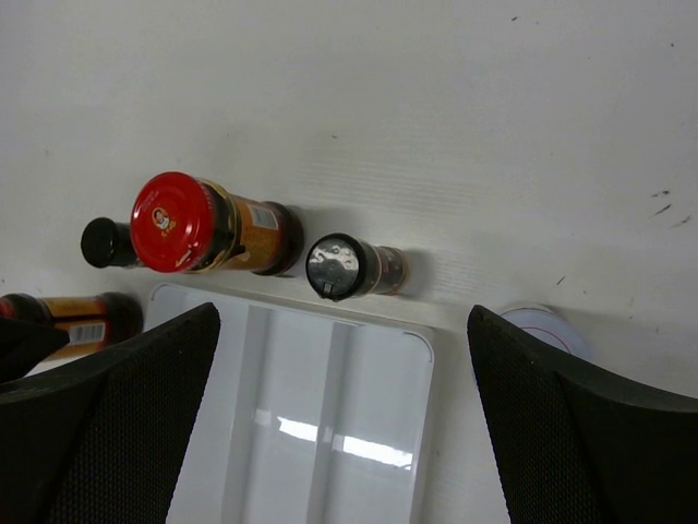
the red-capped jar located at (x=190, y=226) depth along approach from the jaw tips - 0.103 metres
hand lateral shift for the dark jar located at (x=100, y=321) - 0.242 metres left
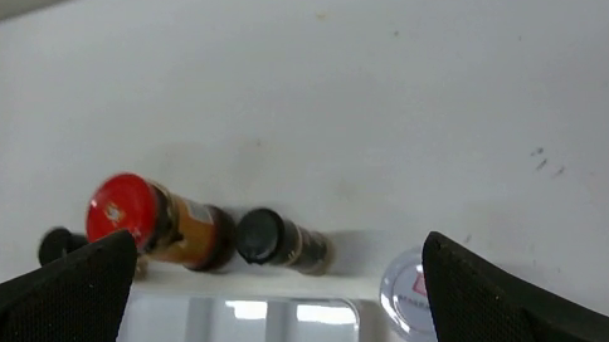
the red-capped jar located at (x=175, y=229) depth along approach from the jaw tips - 0.140 metres
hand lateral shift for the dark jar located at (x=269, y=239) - 0.014 metres left
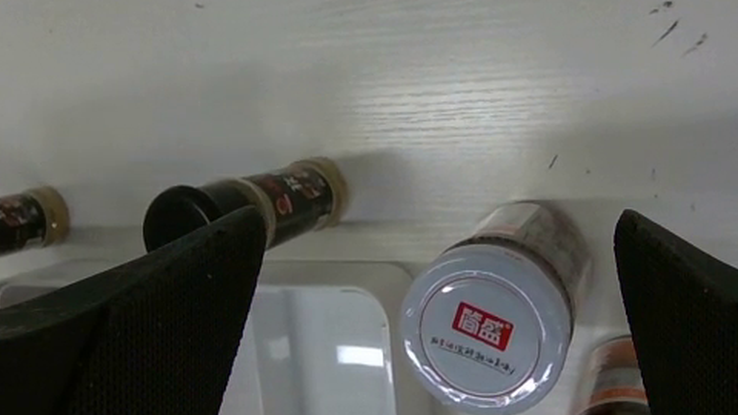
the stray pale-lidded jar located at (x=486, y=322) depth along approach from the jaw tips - 0.007 metres
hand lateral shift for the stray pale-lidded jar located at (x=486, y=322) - 0.015 metres right
